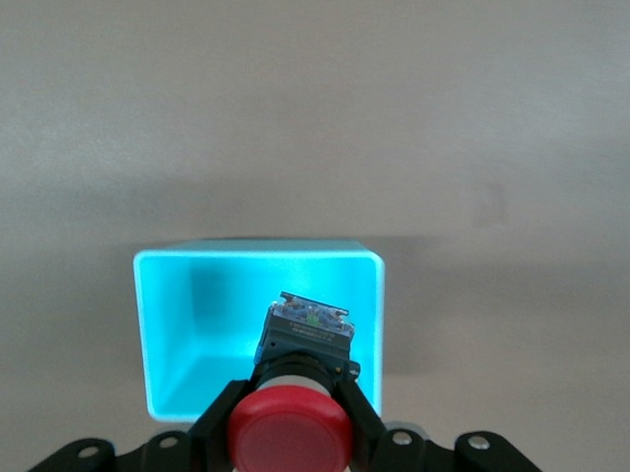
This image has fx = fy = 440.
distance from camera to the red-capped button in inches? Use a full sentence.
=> The depth of the red-capped button is 4.7 inches.
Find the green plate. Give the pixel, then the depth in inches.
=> I don't see the green plate anywhere in the frame.
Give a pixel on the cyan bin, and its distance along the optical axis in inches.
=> (175, 334), 11.7 inches
